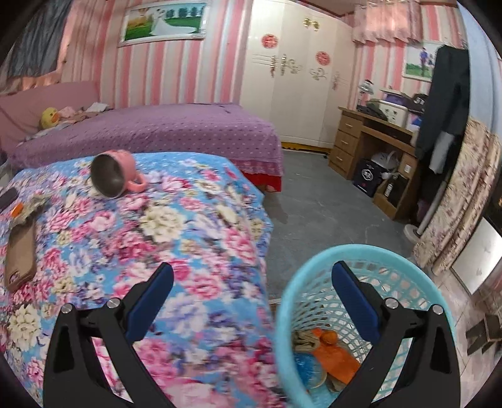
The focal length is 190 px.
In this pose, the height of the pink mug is 2.5 in.
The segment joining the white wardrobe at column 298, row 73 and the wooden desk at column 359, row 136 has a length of 45.3 in.
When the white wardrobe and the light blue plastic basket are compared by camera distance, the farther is the white wardrobe.
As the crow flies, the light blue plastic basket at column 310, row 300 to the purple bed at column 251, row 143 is 33.9 in.
